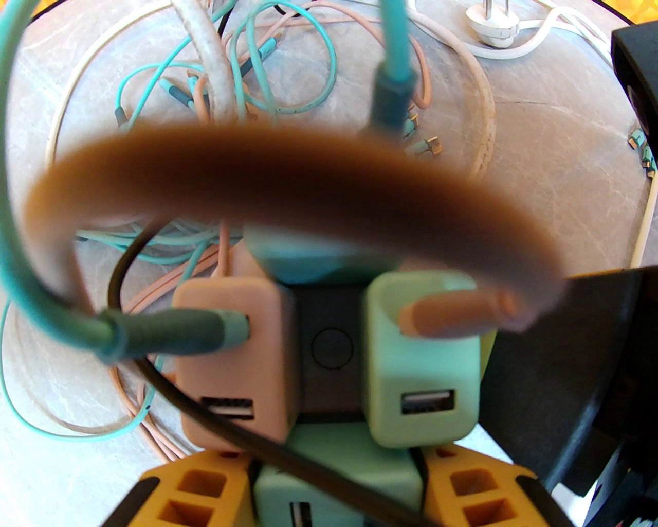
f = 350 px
1. What's the depth of the white two-pin plug near <493, 25> in this frame in cm?
13.8 centimeters
2. How far does the white two-pin plug near <493, 25> sit from the spot at pixel <96, 466> in cm?
34.0 centimeters
3. Depth of the spot at pixel <198, 31> from the viewer in cm?
7.3 centimeters
